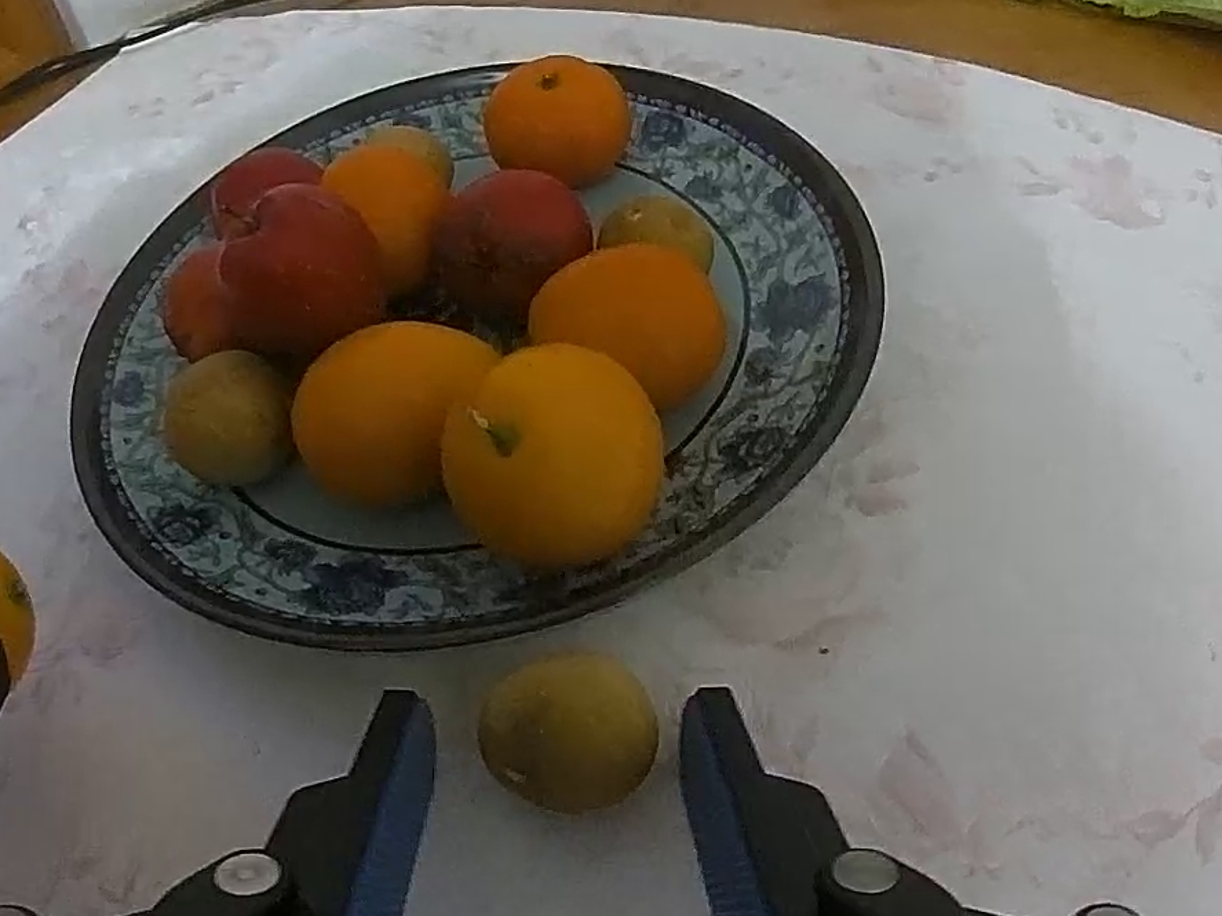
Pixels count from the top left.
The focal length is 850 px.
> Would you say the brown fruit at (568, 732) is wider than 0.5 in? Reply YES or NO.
YES
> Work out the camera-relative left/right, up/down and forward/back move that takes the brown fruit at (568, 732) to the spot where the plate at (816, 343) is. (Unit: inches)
1.9 right, 2.4 up, 1.6 forward
